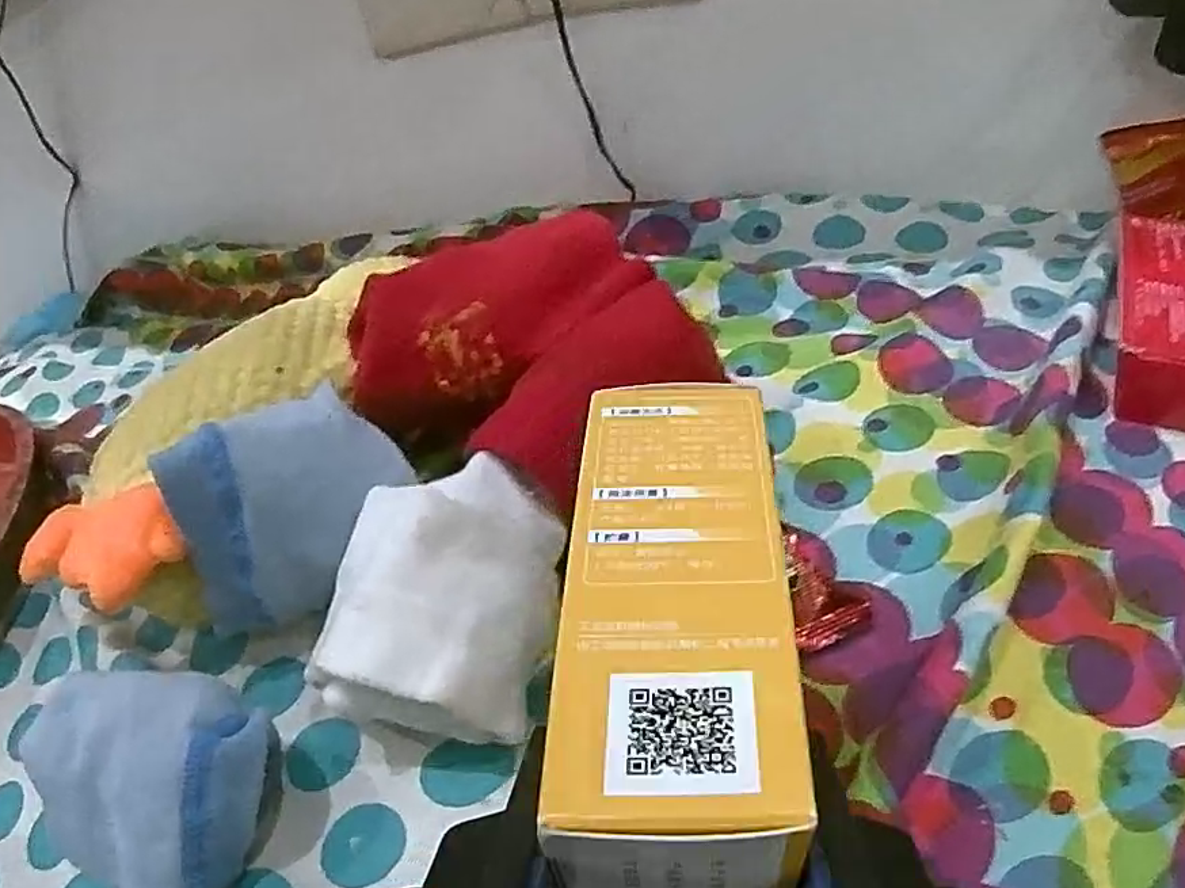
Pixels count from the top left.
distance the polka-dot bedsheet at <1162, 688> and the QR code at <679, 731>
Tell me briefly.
~15 centimetres
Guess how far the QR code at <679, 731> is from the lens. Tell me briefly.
Somewhere near 9 centimetres.
